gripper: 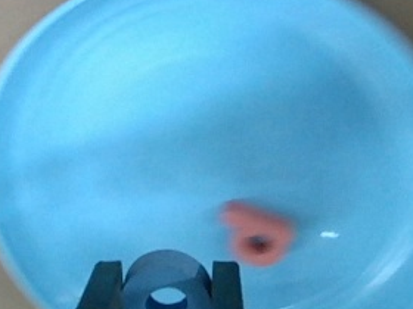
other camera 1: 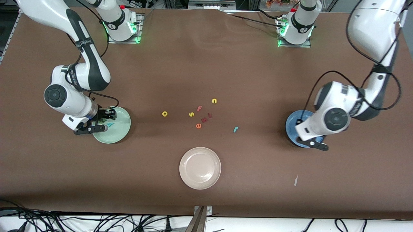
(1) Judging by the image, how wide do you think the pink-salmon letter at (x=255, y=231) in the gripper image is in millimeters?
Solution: about 29 millimetres
